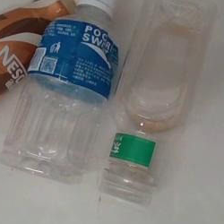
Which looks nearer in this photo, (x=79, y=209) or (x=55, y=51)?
(x=55, y=51)

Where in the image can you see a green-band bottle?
(132, 151)

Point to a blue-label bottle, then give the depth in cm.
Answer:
[64,91], 26.1 cm

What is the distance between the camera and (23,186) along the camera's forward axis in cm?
30.0

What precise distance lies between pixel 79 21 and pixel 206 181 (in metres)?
0.161

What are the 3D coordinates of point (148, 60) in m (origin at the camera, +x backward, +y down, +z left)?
(-0.312, -0.046, -0.032)

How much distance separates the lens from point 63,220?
0.950 feet

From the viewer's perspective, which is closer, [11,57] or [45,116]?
[11,57]

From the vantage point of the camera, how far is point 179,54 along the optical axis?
0.310m

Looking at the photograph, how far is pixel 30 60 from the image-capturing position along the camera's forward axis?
0.941 feet

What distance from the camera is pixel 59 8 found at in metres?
0.295

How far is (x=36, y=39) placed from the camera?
287 mm

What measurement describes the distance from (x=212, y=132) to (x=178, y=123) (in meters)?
0.028

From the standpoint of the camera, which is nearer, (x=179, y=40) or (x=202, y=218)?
(x=202, y=218)

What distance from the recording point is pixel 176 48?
311 mm

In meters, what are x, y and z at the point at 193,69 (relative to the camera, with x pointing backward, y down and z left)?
(-0.305, -0.037, -0.070)

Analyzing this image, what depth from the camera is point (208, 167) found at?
0.286m

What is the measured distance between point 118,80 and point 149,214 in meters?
0.116
